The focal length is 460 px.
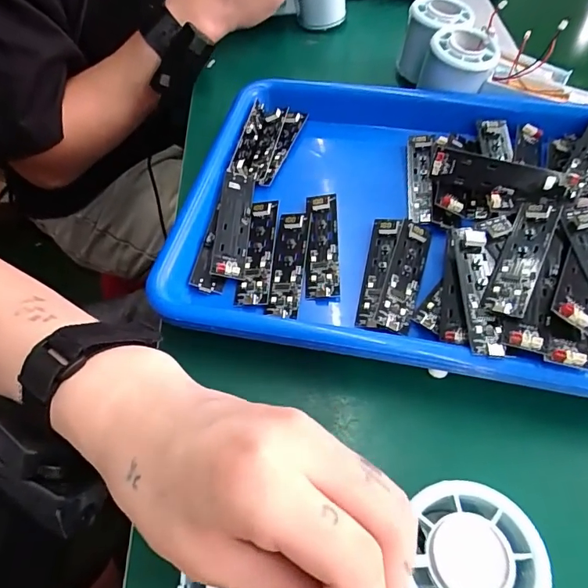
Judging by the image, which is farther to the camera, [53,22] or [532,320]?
[53,22]

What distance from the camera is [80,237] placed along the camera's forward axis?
2.115 ft

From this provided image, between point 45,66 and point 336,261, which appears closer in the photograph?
point 336,261

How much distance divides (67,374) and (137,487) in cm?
6.4

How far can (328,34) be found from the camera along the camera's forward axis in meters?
0.524

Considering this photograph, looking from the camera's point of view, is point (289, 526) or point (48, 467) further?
point (48, 467)

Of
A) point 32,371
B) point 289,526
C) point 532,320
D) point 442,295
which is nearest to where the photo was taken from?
point 289,526

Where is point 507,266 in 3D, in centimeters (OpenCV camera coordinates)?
(12.8, -1.7, 27.7)

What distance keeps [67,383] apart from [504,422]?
0.242 m

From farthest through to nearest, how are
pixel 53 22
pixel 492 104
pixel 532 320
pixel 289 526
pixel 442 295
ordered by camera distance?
pixel 53 22, pixel 492 104, pixel 442 295, pixel 532 320, pixel 289 526

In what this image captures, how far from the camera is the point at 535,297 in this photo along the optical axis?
263mm

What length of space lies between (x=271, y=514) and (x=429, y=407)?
0.572 ft

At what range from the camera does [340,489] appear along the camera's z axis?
0.154 metres

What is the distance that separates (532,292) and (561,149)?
17.8cm

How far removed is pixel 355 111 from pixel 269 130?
77mm

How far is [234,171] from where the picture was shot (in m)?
0.360

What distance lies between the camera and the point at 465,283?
0.279m

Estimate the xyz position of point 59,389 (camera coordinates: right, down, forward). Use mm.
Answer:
(-103, 42, 204)

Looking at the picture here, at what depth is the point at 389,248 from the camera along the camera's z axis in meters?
0.324

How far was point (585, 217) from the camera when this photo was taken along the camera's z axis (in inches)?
11.17

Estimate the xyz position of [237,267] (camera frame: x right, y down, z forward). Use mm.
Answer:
(-39, -18, 316)

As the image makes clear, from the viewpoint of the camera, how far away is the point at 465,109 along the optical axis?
381mm

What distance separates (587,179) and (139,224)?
0.504 meters
